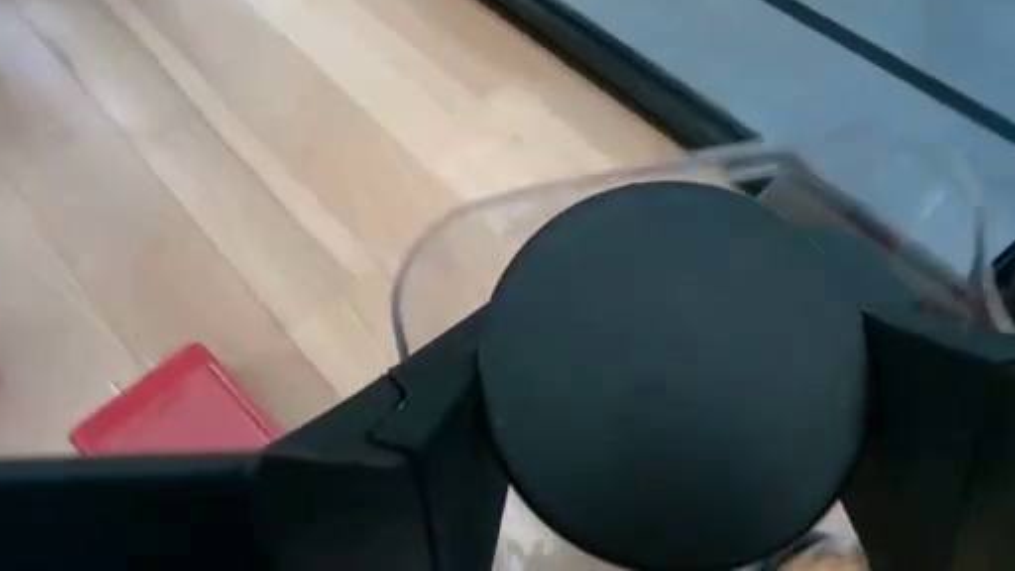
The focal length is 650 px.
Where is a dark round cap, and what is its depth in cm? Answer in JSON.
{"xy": [667, 367], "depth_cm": 7.7}
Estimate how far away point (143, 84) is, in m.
0.330
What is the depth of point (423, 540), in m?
0.061
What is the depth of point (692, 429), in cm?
7.4
